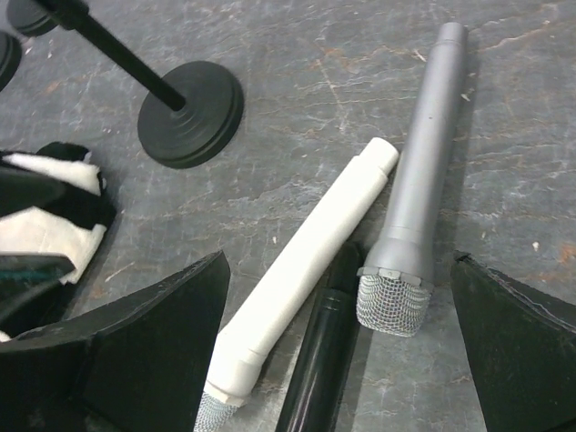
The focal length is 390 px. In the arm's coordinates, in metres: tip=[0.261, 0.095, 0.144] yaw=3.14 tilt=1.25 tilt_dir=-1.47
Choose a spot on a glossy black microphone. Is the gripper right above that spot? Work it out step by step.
Glossy black microphone: pixel (318, 380)
Going straight down, the gripper lands at: (385, 294)
Offset right in the picture ≈ -0.047 m
Offset up in the picture ≈ -0.048 m
Picture right, in the arm's axes = (cos(yaw), sin(yaw)) = (cos(3.14), sin(3.14)) = (-1.000, 0.002)
Picture up, in the arm's axes = (-sin(yaw), cos(yaw)) = (-0.002, -1.000)
Move = offset right × picture right + offset up × picture up = -0.047 × (-1.000, 0.002) + (-0.048) × (-0.002, -1.000) = (0.047, 0.048) m
New position = tip + move = (0.261, 0.095) + (0.047, 0.048) = (0.308, 0.143) m
Distance to move = √(0.047² + 0.048²) = 0.067 m
Lined up (within 0.02 m)? 0.067 ≥ 0.02, so no
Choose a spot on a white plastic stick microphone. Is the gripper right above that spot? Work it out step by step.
White plastic stick microphone: pixel (248, 336)
Going straight down, the gripper lands at: (385, 294)
Offset right in the picture ≈ -0.094 m
Offset up in the picture ≈ -0.022 m
Picture right, in the arm's axes = (cos(yaw), sin(yaw)) = (cos(3.14), sin(3.14)) = (-1.000, 0.002)
Picture up, in the arm's axes = (-sin(yaw), cos(yaw)) = (-0.002, -1.000)
Move = offset right × picture right + offset up × picture up = -0.094 × (-1.000, 0.002) + (-0.022) × (-0.002, -1.000) = (0.094, 0.022) m
New position = tip + move = (0.261, 0.095) + (0.094, 0.022) = (0.355, 0.117) m
Distance to move = √(0.094² + 0.022²) = 0.097 m
Lined up (within 0.02 m)? 0.097 ≥ 0.02, so no
